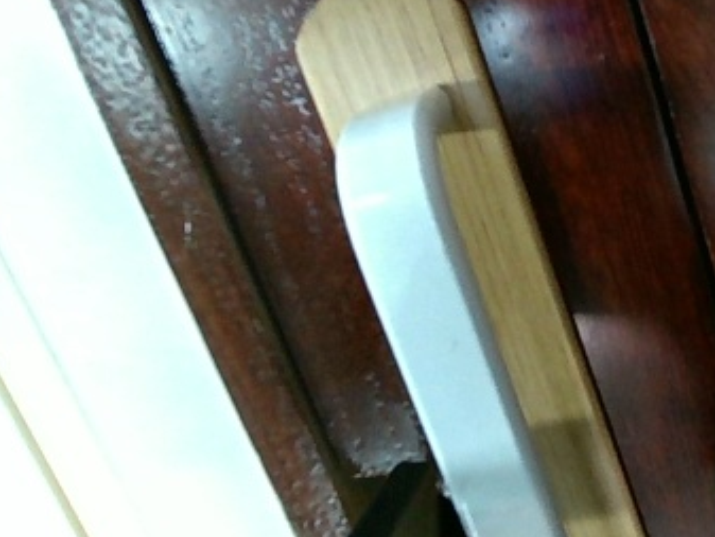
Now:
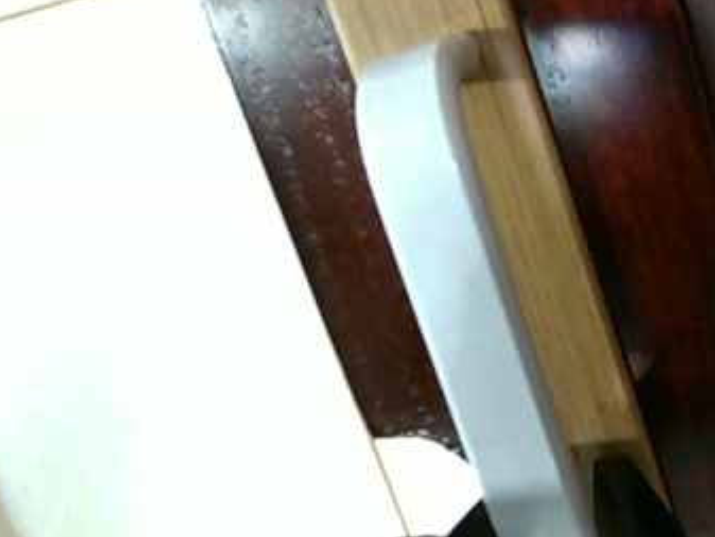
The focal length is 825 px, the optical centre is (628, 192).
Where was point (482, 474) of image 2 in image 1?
moved
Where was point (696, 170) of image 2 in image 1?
moved
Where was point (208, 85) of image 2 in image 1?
out of view
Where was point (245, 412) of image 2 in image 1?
out of view
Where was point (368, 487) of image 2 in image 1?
out of view
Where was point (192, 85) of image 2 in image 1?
out of view
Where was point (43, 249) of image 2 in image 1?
out of view
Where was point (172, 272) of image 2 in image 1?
out of view
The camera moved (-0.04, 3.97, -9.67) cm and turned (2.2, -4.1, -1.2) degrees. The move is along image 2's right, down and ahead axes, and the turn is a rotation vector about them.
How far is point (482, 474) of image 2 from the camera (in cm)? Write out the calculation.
In image 1: it moved, so can't triangulate
Depth by eye ≈ 12.4 cm
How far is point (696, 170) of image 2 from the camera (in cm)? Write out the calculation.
In image 1: it moved, so can't triangulate
Depth by eye ≈ 14.2 cm
